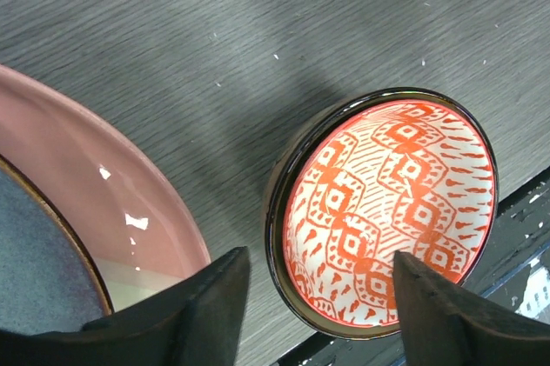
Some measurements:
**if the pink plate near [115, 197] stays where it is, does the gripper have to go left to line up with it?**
Yes.

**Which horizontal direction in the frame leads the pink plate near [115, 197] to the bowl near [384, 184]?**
Right.

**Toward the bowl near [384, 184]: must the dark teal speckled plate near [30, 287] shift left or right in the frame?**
Right.

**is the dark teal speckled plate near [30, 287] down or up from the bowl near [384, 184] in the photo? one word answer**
Down.

